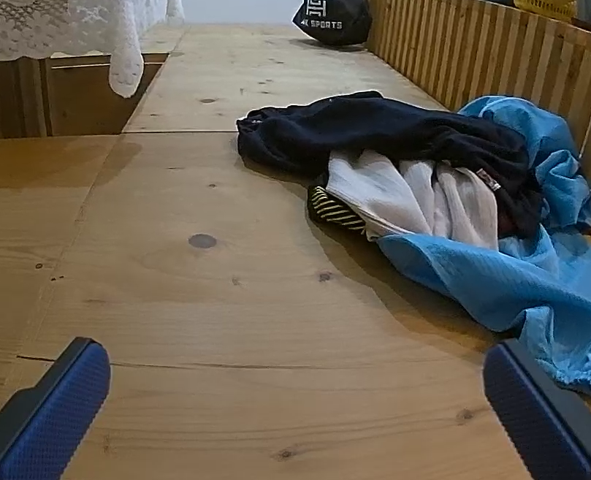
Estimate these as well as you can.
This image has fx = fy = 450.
Is distance camera to the spot at (272, 283) smaller than 20 cm?
a. No b. Yes
=> a
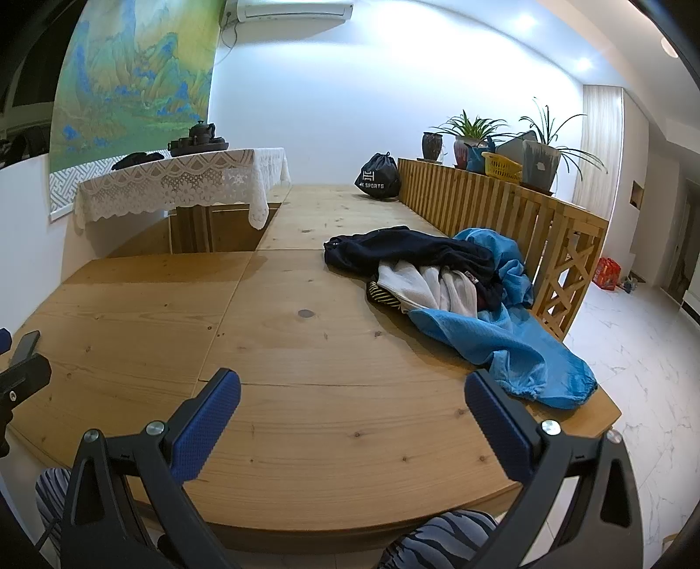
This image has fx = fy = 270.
Is distance camera to the spot at (280, 89) smaller than 99 cm?
a. Yes b. No
=> b
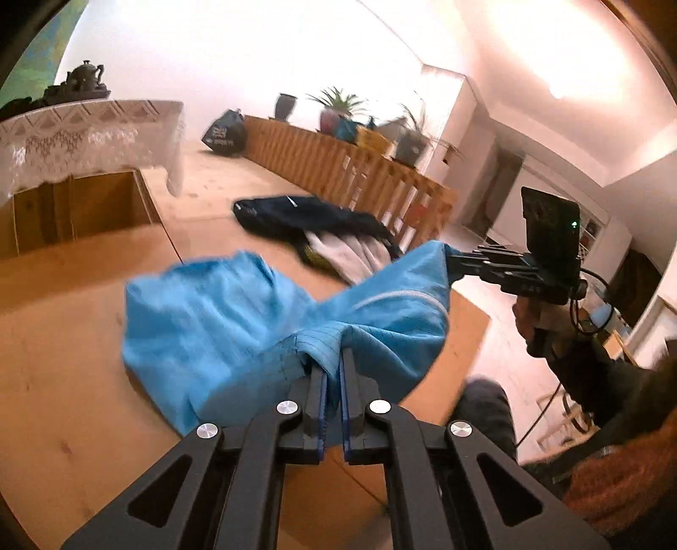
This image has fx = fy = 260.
Is distance camera to the spot at (298, 179) smaller than 310 cm?
a. No b. Yes
=> b
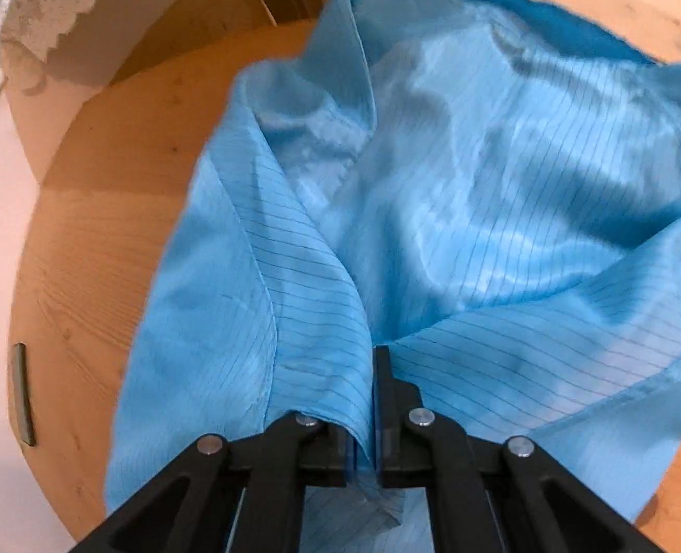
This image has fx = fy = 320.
Is distance camera to the spot at (86, 291) smaller than 16 cm?
a. Yes b. No
=> b
